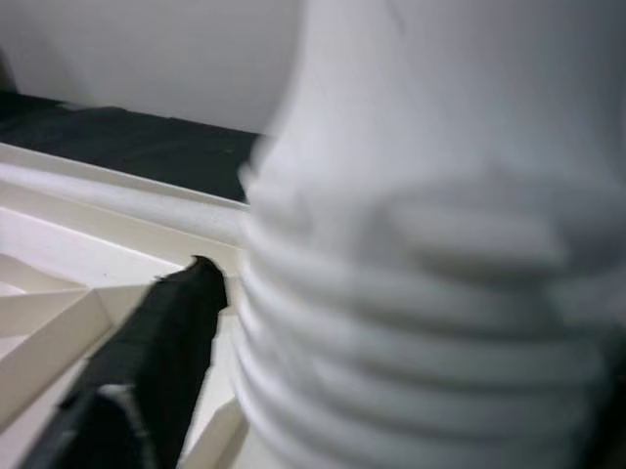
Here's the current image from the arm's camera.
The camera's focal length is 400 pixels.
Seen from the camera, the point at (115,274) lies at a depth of 27.2 cm.
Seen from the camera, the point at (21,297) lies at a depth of 23.9 cm.
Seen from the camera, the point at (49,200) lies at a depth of 32.9 cm.
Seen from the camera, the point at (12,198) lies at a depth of 33.6 cm.
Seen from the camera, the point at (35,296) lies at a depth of 23.9 cm.
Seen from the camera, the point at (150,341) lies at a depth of 6.3 cm.
